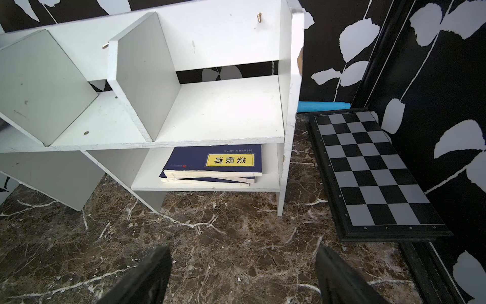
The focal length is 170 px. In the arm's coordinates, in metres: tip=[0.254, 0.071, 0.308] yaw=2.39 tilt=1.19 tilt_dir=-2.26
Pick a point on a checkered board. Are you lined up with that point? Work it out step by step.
Checkered board: at (368, 163)
Spot straight below the gripper: (265, 297)
Offset right in the image: about 0.271 m
Offset up in the image: about 0.239 m
Image right, in the arm's axes = (cos(yaw), sin(yaw)) = (cos(2.39), sin(2.39)) = (-0.731, 0.683)
Image up, in the arm's axes = (-sin(yaw), cos(yaw)) = (-0.683, -0.731)
Move = offset right * image right + offset up * image up = 0.271 * (-0.731, 0.683) + 0.239 * (-0.683, -0.731) = (-0.361, 0.010) m
Target = tip + move = (0.254, 0.071) + (-0.361, 0.010) = (-0.107, 0.081) m
Length of the move = sqrt((-0.361)^2 + 0.010^2) = 0.361 m
Lined up (within 0.02 m)? 0.361 >= 0.02, so no
